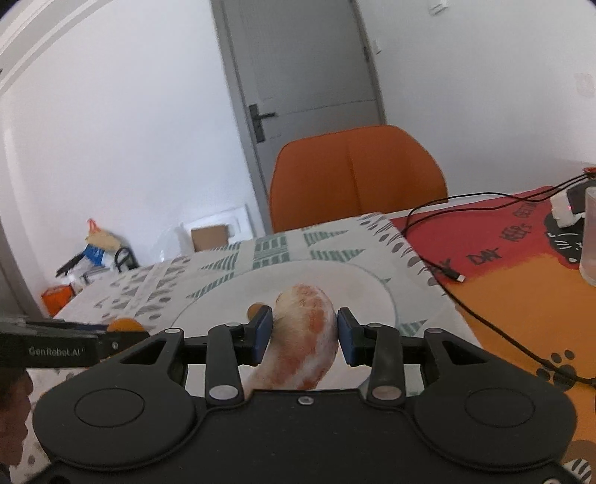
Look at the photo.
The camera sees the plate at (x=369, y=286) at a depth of 0.25 m.
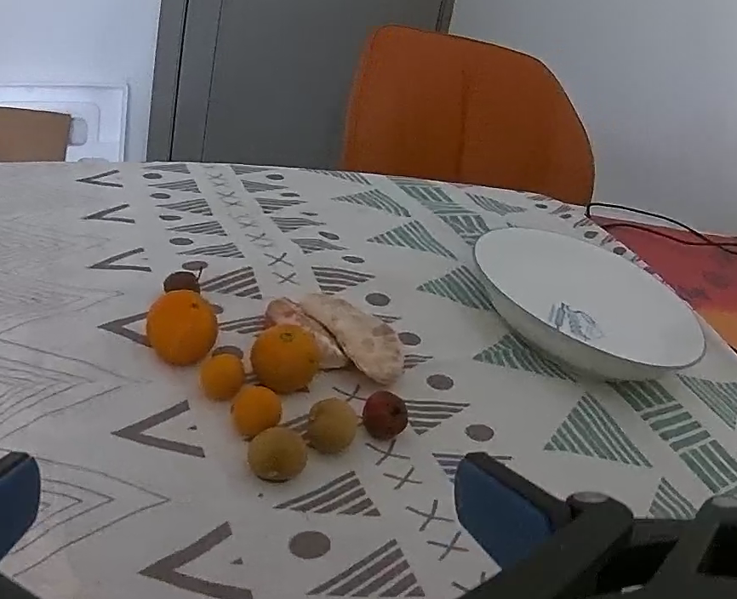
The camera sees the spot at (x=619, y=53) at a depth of 1.27 m.
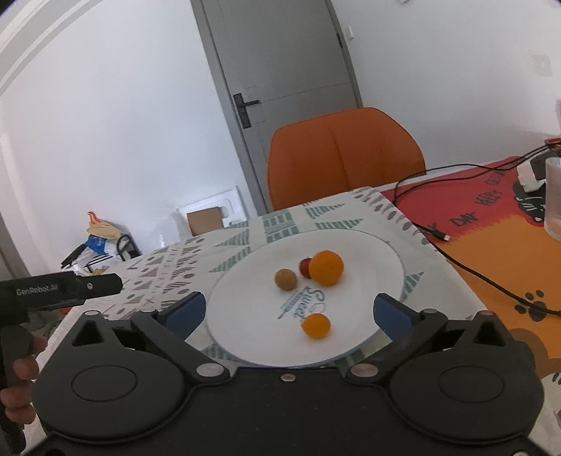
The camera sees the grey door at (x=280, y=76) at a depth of 1.48 m.
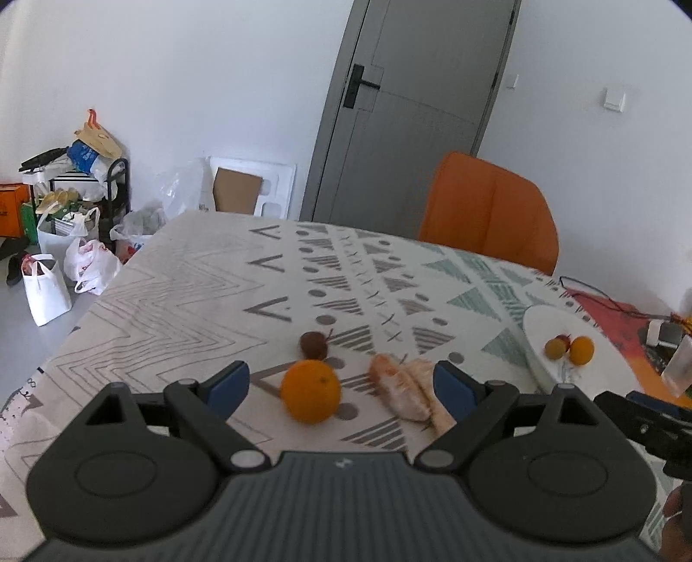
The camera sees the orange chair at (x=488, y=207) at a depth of 0.80 m.
